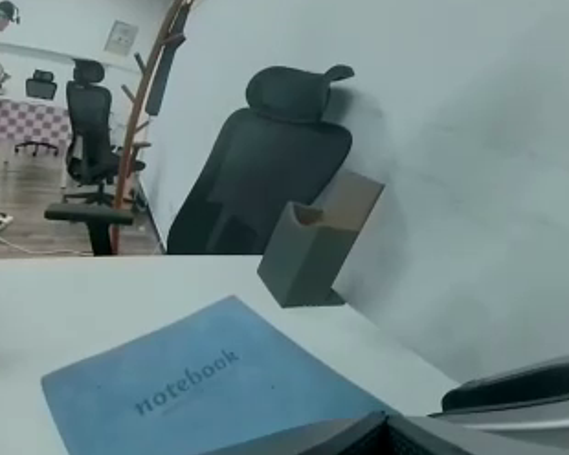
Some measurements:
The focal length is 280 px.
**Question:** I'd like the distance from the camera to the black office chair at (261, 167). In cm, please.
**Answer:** 69.5cm

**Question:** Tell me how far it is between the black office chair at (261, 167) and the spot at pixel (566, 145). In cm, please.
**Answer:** 62.6cm

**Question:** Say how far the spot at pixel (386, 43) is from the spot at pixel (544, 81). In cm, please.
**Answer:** 39.9cm

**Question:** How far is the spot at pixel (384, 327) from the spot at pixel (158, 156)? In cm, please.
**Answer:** 251.9cm

